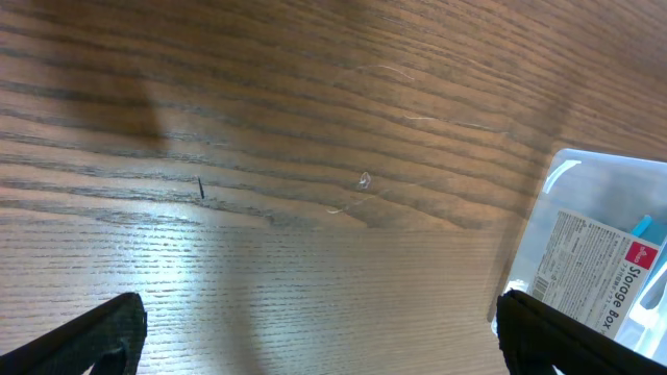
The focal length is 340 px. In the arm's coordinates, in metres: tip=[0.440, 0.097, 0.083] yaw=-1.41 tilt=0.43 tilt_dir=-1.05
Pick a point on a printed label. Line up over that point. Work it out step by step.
Printed label: at (596, 264)
Spot straight below the gripper: (263, 201)
Offset right in the picture ≈ 0.192 m
Offset up in the picture ≈ -0.045 m
Picture right, in the arm's axes = (cos(yaw), sin(yaw)) = (cos(-1.41), sin(-1.41)) = (0.160, -0.987)
Picture up, in the arm's axes = (-sin(yaw), cos(yaw)) = (0.987, 0.160)
Move = offset right × picture right + offset up × picture up = 0.192 × (0.160, -0.987) + (-0.045) × (0.987, 0.160) = (-0.014, -0.197) m
Goal = tip + move = (0.440, 0.097) + (-0.014, -0.197) = (0.426, -0.100) m
Length of the move = √((-0.014)² + (-0.197)²) = 0.197 m
Lined up before moving (within 0.02 m)? 0.197 ≥ 0.02, so no
